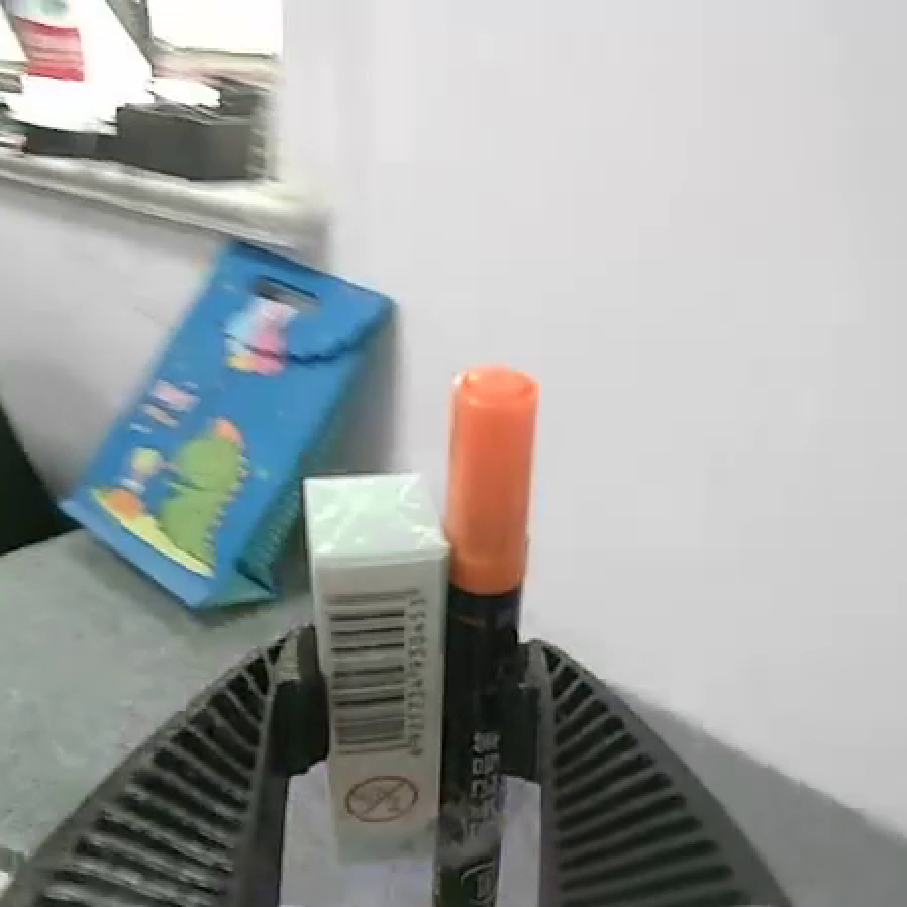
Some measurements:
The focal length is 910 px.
Q: From this photo, how wide is the small pale green box near <374, 637>?
A: Around 16 millimeters
Q: Which is further off, the blue paper bag near <233, 455> or the small pale green box near <374, 637>?
A: The blue paper bag
Q: Estimate the actual length of the small pale green box near <374, 637>.
A: Around 57 millimeters
